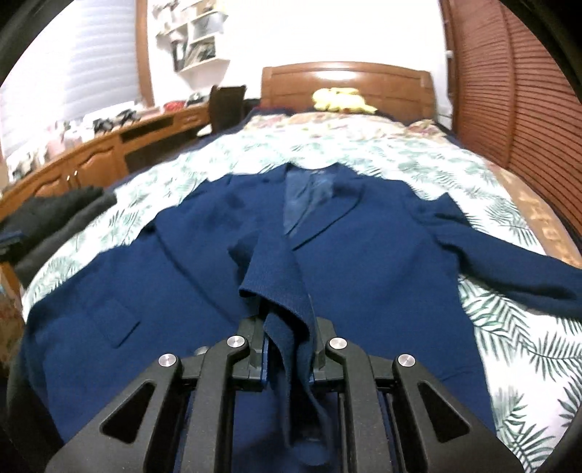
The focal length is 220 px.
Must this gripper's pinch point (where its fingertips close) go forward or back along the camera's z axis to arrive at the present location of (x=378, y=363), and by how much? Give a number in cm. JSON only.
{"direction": "back", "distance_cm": 6.3}

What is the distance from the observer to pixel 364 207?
353 millimetres

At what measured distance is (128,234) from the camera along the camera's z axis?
1.136ft

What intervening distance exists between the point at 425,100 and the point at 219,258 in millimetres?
1909

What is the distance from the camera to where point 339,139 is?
0.886 meters

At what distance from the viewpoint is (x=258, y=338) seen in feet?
0.262

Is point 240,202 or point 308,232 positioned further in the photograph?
point 240,202

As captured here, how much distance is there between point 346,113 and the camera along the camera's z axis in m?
1.357

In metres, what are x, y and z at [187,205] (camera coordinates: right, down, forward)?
(-0.173, -0.064, 0.372)

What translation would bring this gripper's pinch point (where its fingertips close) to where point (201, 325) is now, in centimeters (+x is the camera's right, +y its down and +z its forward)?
(-7.7, 4.0, 5.5)

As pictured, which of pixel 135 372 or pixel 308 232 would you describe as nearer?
pixel 135 372

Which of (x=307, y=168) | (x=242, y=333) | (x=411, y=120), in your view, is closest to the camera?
(x=242, y=333)

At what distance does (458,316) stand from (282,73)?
2055mm

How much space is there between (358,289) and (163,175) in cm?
66.4

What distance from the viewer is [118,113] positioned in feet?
4.043

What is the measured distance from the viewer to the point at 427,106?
4.131ft

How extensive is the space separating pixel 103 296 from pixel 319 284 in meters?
0.256

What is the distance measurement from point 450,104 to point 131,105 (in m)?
2.713

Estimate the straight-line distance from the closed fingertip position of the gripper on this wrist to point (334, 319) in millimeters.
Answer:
76

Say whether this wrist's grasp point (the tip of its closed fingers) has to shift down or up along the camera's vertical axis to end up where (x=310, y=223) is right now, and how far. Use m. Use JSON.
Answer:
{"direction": "up", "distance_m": 0.063}

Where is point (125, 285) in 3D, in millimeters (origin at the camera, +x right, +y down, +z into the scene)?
(-196, 54, 221)

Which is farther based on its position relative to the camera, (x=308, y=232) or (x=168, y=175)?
(x=168, y=175)

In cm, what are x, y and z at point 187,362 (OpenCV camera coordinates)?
(-3.5, 4.4, 6.7)

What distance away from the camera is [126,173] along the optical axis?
110.6 centimetres

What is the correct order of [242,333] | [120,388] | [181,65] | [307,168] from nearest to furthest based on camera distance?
[242,333], [120,388], [307,168], [181,65]

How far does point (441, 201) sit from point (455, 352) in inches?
10.41

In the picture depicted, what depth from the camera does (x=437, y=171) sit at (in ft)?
1.571
